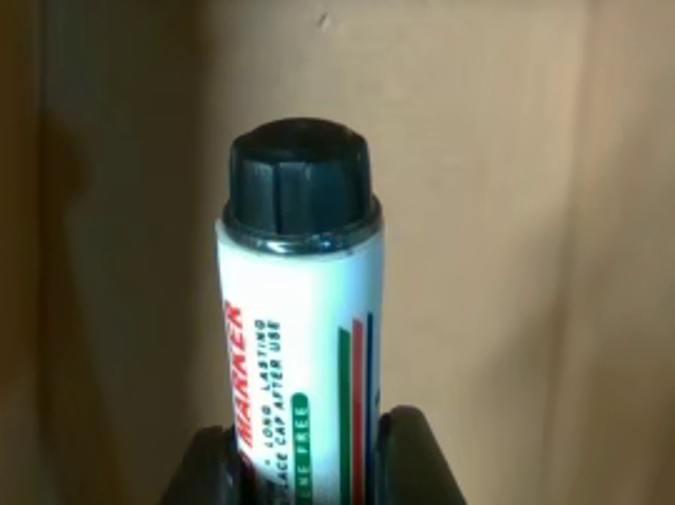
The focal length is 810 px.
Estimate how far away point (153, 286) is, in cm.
20.5
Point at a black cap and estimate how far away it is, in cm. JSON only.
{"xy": [298, 163], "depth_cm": 6.8}
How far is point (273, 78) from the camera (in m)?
0.197
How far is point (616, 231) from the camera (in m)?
0.178
